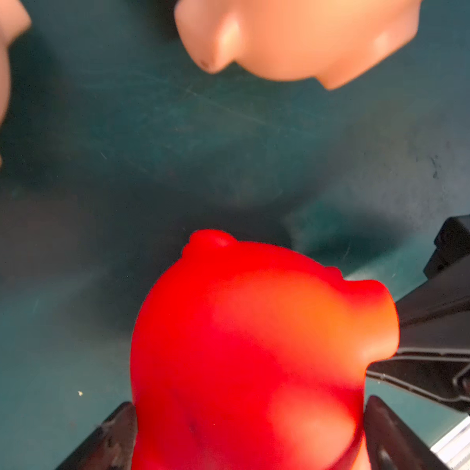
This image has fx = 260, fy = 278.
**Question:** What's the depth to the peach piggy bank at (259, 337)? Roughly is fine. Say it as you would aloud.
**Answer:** eight centimetres

